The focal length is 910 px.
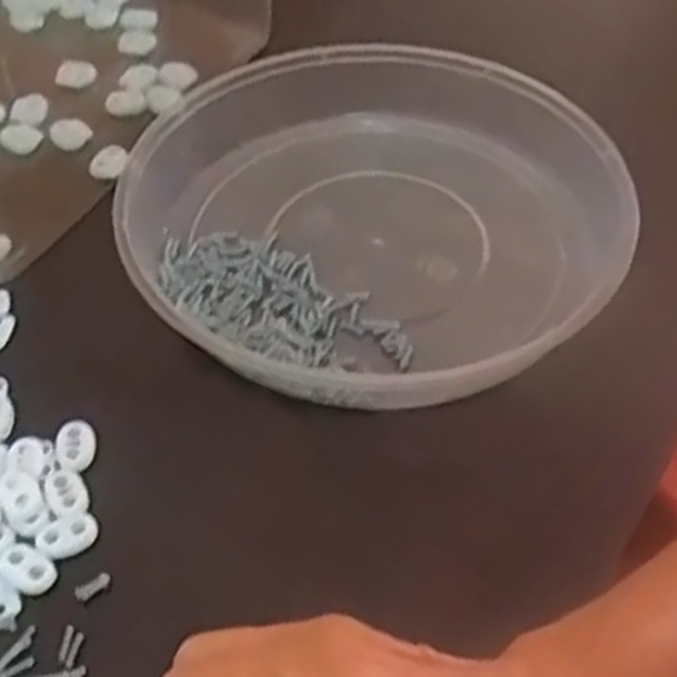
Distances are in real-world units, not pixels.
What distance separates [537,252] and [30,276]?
0.801ft

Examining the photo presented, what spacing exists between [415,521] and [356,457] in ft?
0.118

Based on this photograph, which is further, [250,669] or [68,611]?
[68,611]

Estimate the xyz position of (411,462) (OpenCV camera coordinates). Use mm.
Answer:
(31, 52, 374)

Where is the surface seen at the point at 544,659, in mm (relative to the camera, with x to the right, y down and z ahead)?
(60, 93, 256)

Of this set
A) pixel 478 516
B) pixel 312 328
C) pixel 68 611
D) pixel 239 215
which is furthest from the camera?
pixel 239 215

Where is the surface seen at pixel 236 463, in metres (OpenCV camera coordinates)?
(-0.042, 0.051, 0.371)

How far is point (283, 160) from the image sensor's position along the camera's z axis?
491 mm

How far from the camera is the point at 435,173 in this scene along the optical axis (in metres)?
0.489

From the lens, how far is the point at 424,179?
19.15 inches

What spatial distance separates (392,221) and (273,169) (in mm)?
71

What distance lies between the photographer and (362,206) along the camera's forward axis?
1.550ft

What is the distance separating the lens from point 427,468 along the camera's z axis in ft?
1.225

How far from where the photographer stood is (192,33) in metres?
0.586

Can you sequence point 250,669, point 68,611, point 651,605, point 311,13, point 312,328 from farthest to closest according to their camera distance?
point 311,13
point 312,328
point 68,611
point 651,605
point 250,669

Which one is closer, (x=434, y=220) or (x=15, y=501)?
(x=15, y=501)

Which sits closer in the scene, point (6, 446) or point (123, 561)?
point (123, 561)

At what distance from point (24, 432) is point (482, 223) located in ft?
0.789

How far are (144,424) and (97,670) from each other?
0.104 m

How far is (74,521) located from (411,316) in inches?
6.77

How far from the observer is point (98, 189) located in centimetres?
48.3

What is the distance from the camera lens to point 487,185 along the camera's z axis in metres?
0.483

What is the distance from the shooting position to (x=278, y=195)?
18.58 inches
